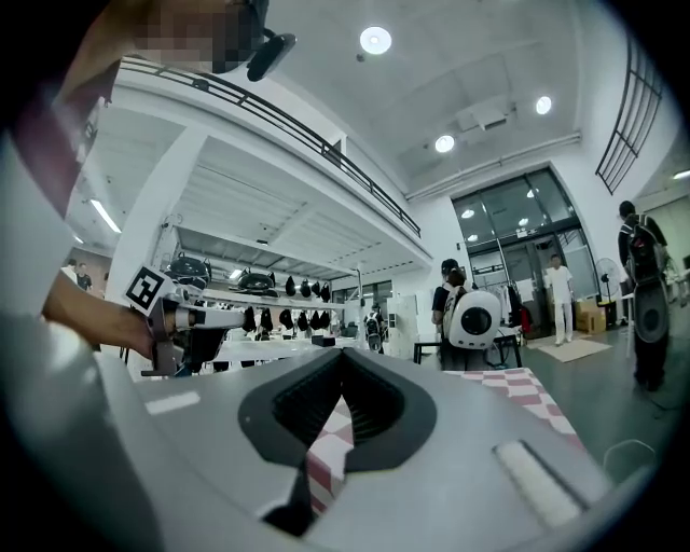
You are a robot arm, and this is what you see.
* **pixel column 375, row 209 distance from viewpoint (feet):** 8.4
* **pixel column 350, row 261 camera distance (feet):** 15.8
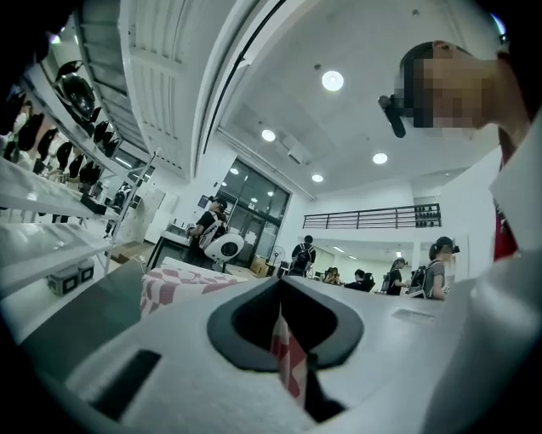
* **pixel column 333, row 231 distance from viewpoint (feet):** 18.3
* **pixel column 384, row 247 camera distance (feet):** 13.1
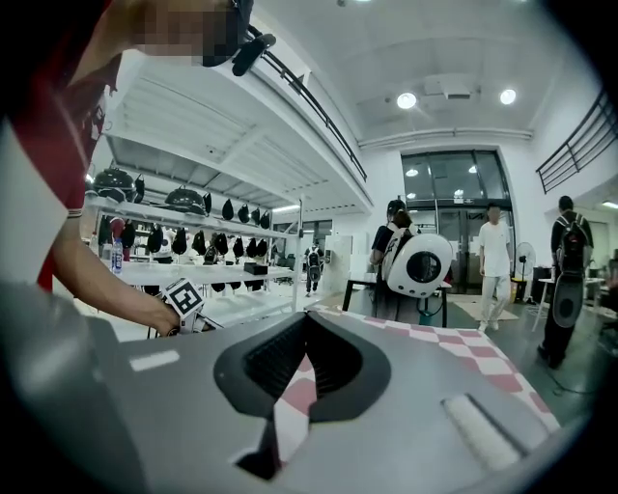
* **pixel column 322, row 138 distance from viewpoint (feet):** 6.4
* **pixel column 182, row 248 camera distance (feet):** 3.9
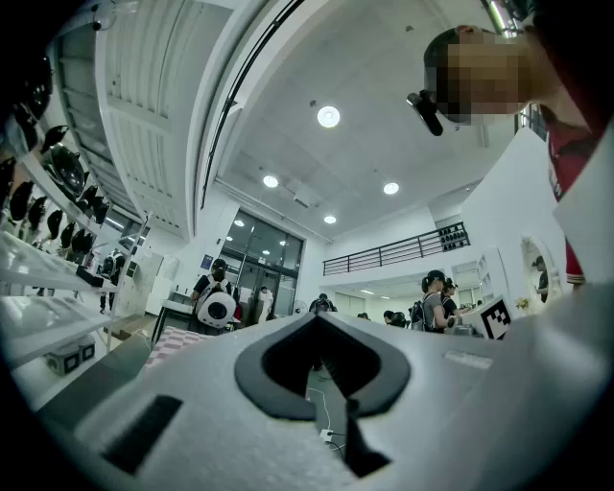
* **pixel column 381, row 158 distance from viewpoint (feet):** 14.1
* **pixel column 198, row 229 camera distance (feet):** 13.9
